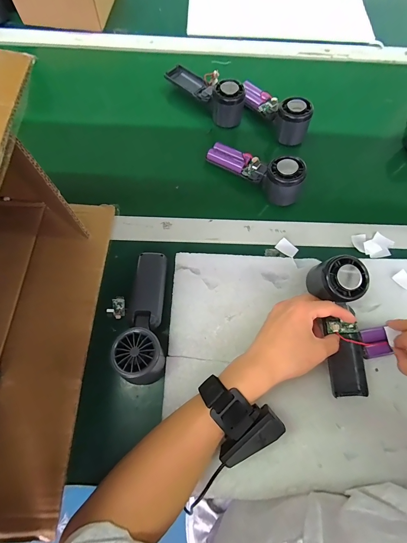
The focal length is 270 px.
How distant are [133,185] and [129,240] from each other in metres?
0.152

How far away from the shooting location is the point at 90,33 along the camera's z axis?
57.2 cm

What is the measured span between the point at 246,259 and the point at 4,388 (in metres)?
0.334

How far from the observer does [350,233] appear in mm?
419

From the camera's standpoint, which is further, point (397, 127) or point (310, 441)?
point (397, 127)

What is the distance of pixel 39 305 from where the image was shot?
0.358 metres

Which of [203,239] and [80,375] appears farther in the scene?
[203,239]

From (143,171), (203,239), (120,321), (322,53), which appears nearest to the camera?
(120,321)

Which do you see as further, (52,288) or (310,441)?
(52,288)

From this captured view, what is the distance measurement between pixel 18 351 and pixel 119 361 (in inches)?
5.68

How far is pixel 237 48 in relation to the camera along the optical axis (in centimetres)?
58.2

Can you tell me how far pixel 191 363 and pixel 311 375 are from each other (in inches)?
5.86

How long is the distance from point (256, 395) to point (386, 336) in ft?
0.632

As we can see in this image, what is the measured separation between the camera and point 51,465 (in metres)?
0.291

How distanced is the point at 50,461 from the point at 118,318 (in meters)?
0.164

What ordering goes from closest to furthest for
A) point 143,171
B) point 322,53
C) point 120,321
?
point 120,321
point 143,171
point 322,53

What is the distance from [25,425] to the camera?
297 mm

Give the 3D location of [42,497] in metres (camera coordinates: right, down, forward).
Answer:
(-0.169, 0.236, 0.284)

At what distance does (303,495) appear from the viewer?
284 mm

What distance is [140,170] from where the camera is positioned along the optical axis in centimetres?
49.5

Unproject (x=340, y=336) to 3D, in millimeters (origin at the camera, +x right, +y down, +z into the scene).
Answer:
(167, 78, 330)

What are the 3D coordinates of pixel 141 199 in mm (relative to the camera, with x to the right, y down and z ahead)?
(-117, -135, 510)

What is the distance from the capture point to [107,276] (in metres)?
0.379
